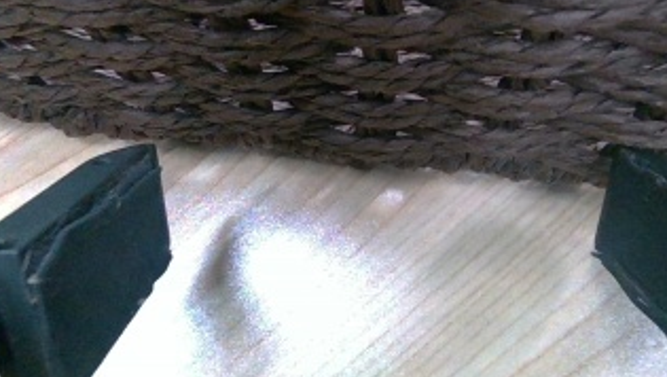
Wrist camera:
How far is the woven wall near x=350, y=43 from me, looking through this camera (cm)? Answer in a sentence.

The image puts the woven wall near x=350, y=43 at a depth of 8.1cm.

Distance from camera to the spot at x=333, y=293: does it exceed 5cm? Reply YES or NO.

YES

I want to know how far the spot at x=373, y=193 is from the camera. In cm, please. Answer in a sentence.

The camera is separated from the spot at x=373, y=193 by 11.6cm.

